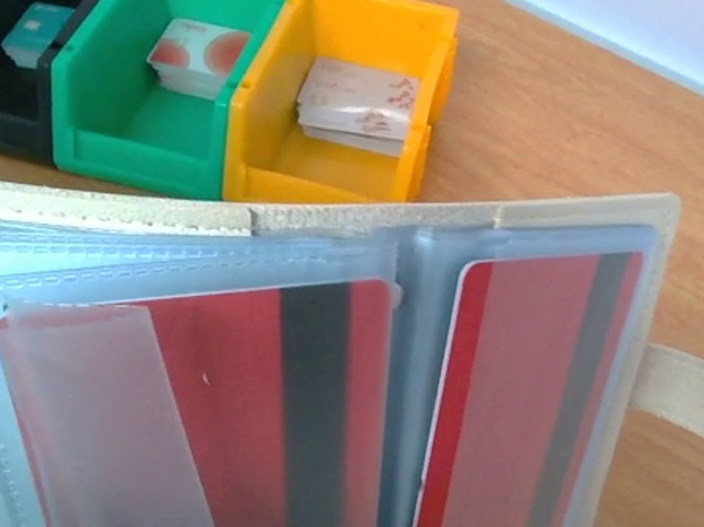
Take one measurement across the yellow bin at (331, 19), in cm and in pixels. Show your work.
Actual size ~ 12.4 cm
Edges: (242, 81), (432, 125)
Size in pixels = sqrt((432 - 242)**2 + (125 - 81)**2) = 195 px
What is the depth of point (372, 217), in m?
0.097
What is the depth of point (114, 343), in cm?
8.2
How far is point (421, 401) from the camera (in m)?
0.113
